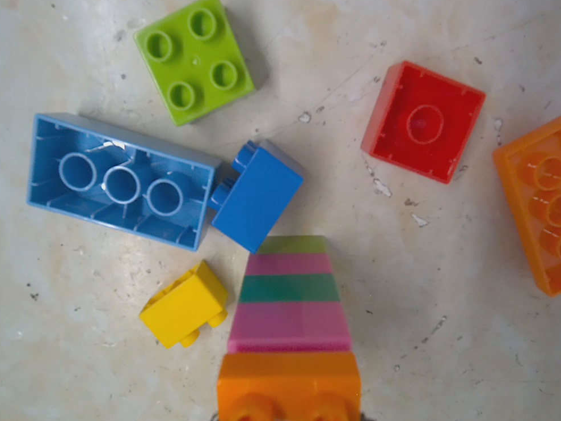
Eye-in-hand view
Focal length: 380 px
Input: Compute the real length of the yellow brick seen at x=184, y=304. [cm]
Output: Around 3 centimeters
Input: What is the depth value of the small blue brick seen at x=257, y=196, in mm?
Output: Around 133 millimeters
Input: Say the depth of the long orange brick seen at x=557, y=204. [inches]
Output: Around 6 inches
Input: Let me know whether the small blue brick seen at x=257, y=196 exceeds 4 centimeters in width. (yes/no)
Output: No
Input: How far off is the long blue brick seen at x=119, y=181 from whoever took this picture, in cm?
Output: Around 14 centimeters
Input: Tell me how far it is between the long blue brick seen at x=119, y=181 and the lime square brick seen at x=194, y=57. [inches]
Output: Around 2 inches
